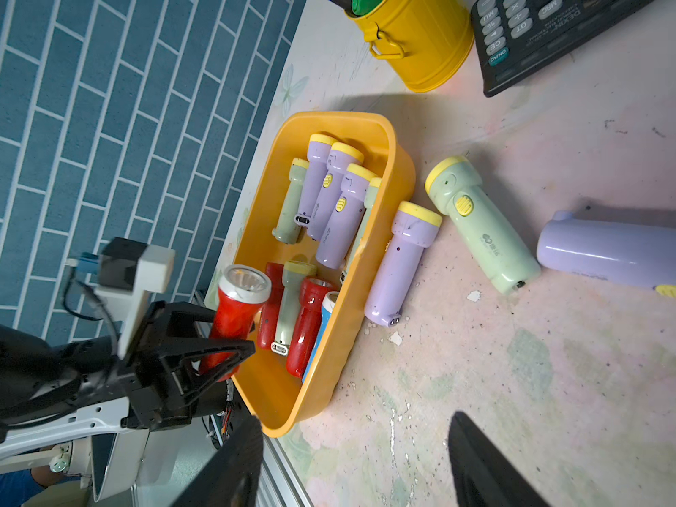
Query: When you look at this photo, can you tell me which of the two, the spot at (424, 268) or the lilac flashlight at (640, 259), is positioned farther away from the camera that took it?
a: the spot at (424, 268) b: the lilac flashlight at (640, 259)
Result: a
Query: Give me the range from the camera to the spot at (602, 273).
a: 310 millimeters b: 520 millimeters c: 873 millimeters d: 185 millimeters
Result: d
Query: does the camera sit more than 120 millimeters from the spot at (451, 346)
a: No b: Yes
Result: b
